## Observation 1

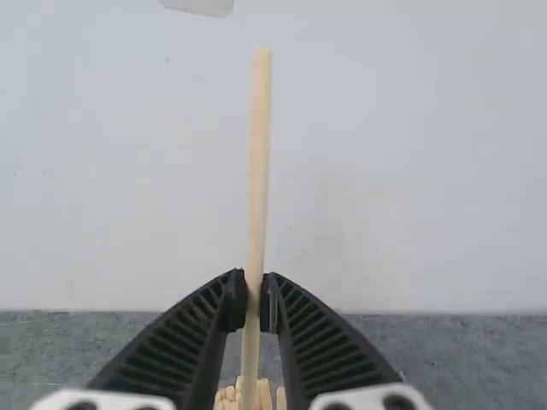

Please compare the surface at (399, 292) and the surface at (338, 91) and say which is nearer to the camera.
Depth-wise, of the surface at (399, 292) and the surface at (338, 91), the nearer is the surface at (338, 91).
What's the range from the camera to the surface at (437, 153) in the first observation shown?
The distance from the camera to the surface at (437, 153) in the first observation shown is 37.6 cm.
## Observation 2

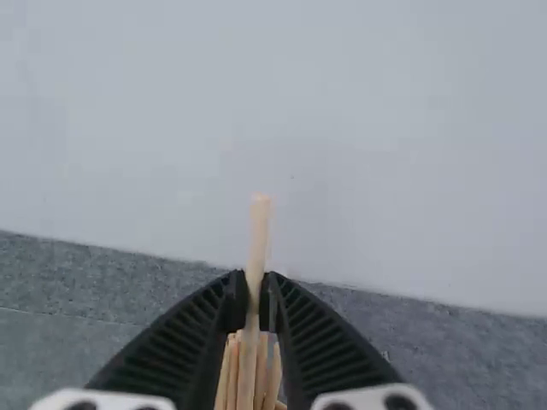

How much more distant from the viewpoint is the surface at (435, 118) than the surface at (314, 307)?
Along the optical axis, the surface at (435, 118) lies beyond the surface at (314, 307) by 22.4 cm.
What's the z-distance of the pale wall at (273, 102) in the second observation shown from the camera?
The pale wall at (273, 102) in the second observation shown lies at roughly 31.5 cm from the camera.
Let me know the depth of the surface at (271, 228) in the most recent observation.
The camera sees the surface at (271, 228) in the most recent observation at a depth of 39.9 cm.
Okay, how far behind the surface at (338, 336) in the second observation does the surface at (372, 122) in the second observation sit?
The difference in camera distance, the surface at (372, 122) in the second observation minus the surface at (338, 336) in the second observation, is 23.6 cm.
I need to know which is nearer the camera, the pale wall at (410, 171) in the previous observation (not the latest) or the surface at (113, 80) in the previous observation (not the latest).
For the pale wall at (410, 171) in the previous observation (not the latest) versus the surface at (113, 80) in the previous observation (not the latest), closer to the camera is the surface at (113, 80) in the previous observation (not the latest).
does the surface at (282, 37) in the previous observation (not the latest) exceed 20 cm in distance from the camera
Yes
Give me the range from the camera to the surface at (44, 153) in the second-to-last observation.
The surface at (44, 153) in the second-to-last observation is at a depth of 34.9 cm.
